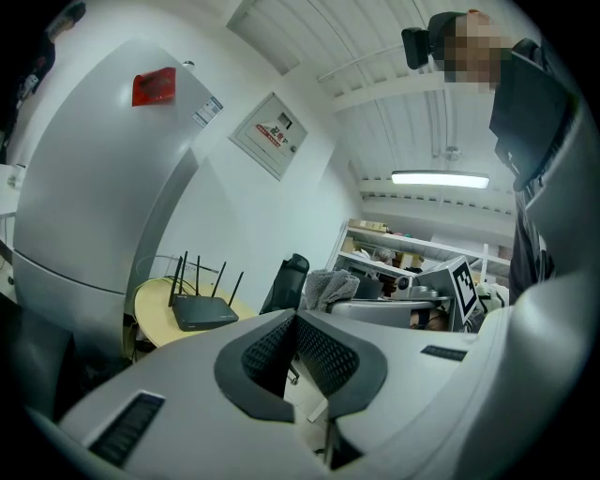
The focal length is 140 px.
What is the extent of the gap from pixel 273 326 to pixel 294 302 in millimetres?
1605

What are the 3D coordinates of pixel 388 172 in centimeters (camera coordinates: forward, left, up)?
(212.4, -161.0, 111.2)

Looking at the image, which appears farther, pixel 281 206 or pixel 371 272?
pixel 371 272

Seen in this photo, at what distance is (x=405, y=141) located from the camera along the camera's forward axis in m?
1.43

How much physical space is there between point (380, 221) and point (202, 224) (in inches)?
128.17

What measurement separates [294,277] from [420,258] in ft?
6.31

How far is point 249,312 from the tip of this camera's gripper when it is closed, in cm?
78.3

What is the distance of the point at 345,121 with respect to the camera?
1.59m

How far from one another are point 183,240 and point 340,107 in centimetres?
212.3

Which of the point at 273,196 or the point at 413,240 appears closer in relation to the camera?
the point at 273,196

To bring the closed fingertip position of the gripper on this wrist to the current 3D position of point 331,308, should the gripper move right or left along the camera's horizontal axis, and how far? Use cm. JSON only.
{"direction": "right", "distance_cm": 2.1}

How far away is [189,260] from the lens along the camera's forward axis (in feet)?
2.41

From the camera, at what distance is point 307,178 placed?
1.28 metres

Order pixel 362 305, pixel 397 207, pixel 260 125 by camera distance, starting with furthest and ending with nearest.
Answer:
pixel 397 207 > pixel 260 125 > pixel 362 305

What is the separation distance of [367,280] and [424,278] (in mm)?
1715

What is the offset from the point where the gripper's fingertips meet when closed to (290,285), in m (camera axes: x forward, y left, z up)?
(1.372, 0.088, -0.489)

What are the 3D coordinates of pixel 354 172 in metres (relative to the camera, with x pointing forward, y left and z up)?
(2.411, -1.073, 1.178)

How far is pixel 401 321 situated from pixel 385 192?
3.00m

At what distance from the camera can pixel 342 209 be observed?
7.452 ft

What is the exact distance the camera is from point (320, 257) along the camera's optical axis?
2.05 m

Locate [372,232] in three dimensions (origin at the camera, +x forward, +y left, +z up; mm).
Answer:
(1967, -1125, 41)

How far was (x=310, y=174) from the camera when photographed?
130.2 centimetres

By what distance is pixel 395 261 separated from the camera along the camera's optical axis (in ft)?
7.53

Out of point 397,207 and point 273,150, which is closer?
point 273,150

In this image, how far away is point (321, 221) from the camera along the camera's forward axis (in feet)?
6.28

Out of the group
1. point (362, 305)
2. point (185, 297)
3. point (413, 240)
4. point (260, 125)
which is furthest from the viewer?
point (413, 240)

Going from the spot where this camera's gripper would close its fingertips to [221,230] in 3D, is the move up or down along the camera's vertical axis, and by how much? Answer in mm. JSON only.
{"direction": "up", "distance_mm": 89}
